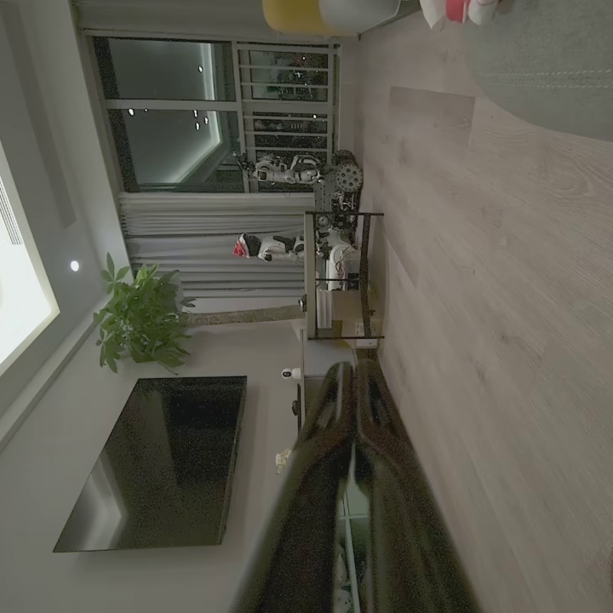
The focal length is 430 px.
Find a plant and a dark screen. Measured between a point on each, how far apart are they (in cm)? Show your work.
Plant: pixel (143, 319), depth ≈ 365.8 cm
Dark screen: pixel (163, 460), depth ≈ 250.4 cm
Gap across the image ≈ 104.8 cm
Depth gap = 365.8 − 250.4 = 115.4 cm
Straight-line distance = √(gap across the image² + depth gap²) = √(104.8² + 115.4²) = 155.9 cm
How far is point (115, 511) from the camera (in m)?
2.252
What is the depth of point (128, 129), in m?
3.993
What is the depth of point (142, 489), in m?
2.346
